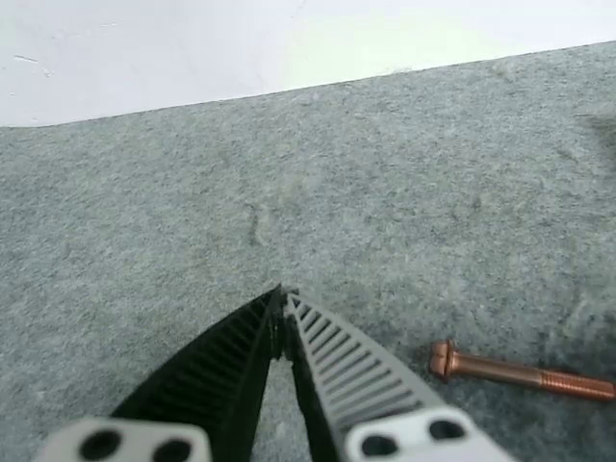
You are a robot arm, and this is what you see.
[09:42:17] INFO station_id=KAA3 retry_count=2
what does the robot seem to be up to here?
it's probably getting ready to pick something up off the grey surface, though nothing is clearly being held yet.
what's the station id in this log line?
it's KAA3
The point at x=125, y=388 — depth, in m? Round it.
0.21 m
Is the point at x=151, y=45 nearer the camera than the bolt @ x=520, y=374, or is it the reverse?
the bolt @ x=520, y=374
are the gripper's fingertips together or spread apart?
they look closed, with the tips together or nearly touching.
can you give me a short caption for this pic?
gripper over a grey surface beside a coppery bolt
